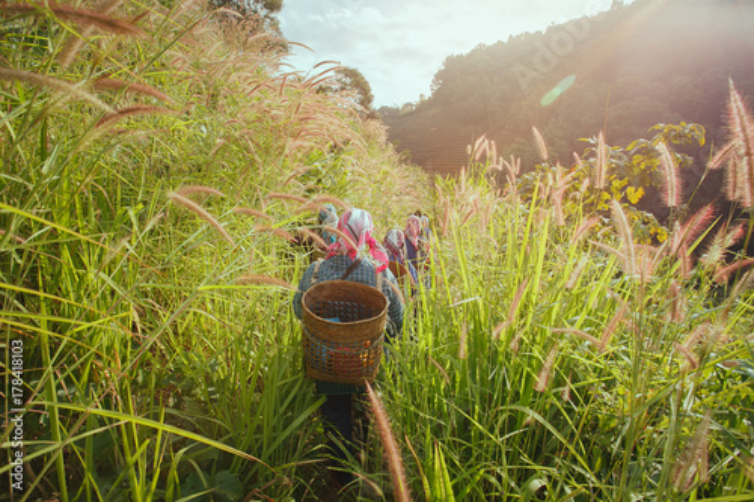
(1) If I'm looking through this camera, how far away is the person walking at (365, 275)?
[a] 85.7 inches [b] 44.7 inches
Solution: a
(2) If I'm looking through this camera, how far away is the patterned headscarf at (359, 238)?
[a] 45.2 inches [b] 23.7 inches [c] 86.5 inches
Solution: c
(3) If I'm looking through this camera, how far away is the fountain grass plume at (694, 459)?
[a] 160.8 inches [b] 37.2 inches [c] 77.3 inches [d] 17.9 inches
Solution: b
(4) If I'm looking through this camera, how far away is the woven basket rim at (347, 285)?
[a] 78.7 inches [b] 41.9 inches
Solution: a
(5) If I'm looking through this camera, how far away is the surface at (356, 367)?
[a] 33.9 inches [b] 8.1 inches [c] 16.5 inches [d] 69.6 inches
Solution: d
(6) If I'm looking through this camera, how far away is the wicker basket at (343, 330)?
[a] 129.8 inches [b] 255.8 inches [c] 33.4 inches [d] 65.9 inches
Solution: d
